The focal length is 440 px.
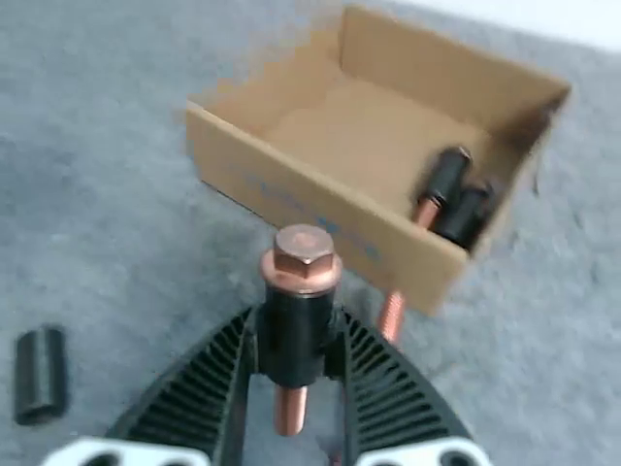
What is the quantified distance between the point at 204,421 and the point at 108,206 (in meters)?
0.193

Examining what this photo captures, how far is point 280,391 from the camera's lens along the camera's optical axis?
127 mm

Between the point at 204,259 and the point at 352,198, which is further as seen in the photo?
the point at 204,259

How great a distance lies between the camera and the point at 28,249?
8.74 inches

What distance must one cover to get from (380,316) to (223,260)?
0.089 m

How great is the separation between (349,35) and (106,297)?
227 mm

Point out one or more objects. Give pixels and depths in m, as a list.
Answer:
- upright black-sleeved copper bolt (303, 263): 0.101 m

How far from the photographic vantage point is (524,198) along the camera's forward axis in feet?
0.842

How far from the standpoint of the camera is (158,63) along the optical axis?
0.336 m

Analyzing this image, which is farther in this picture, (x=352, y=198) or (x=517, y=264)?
(x=517, y=264)

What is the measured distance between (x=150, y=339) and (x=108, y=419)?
35 mm

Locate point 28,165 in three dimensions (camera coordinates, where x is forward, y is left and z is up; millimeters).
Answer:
(260, 174, 40)

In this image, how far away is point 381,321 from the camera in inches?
6.95

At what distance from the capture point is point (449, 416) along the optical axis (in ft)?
0.276

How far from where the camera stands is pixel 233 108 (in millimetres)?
245

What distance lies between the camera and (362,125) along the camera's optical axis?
293mm

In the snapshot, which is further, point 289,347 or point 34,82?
point 34,82

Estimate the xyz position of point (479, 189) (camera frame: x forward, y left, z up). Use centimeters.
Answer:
(23.5, -8.4, 2.3)
